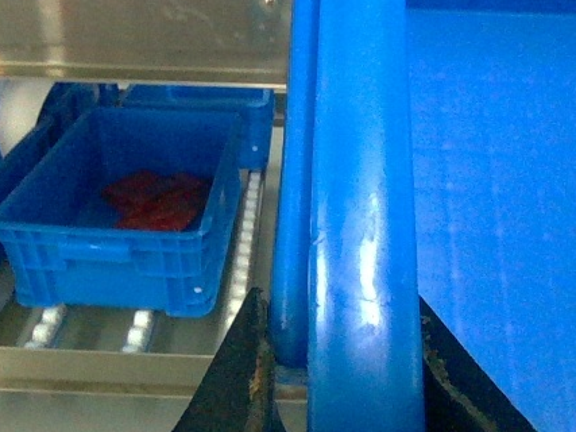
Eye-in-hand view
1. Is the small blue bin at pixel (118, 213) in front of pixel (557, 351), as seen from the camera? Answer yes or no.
No.
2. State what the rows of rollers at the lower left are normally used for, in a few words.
moving bins or boxes along
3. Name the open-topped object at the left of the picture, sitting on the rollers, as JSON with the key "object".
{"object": "plastic bin"}
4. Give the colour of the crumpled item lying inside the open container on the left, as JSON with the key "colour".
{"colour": "red"}
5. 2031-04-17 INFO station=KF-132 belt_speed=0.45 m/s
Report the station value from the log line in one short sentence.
The station is KF-132.
